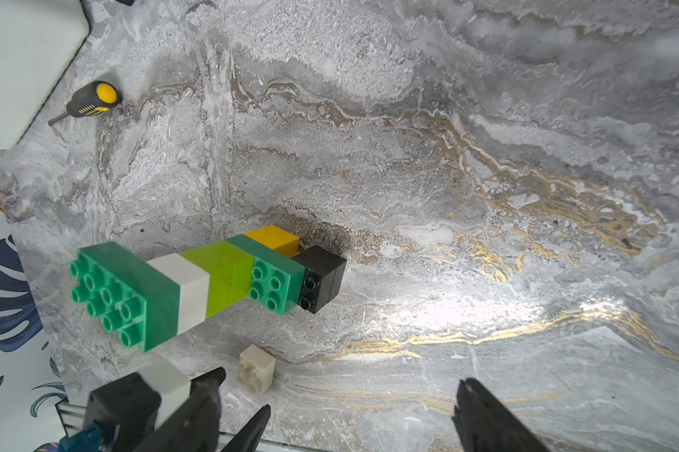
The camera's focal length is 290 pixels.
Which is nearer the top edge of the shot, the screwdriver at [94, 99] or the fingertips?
the screwdriver at [94, 99]
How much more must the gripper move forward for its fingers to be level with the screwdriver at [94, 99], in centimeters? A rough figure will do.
roughly 28 cm
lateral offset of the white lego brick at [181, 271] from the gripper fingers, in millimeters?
99 mm left
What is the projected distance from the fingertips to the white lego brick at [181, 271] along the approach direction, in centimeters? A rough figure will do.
roughly 9 cm
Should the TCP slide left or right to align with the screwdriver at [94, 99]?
left
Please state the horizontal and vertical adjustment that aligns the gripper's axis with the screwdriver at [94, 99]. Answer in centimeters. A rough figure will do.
27 cm left and 6 cm up
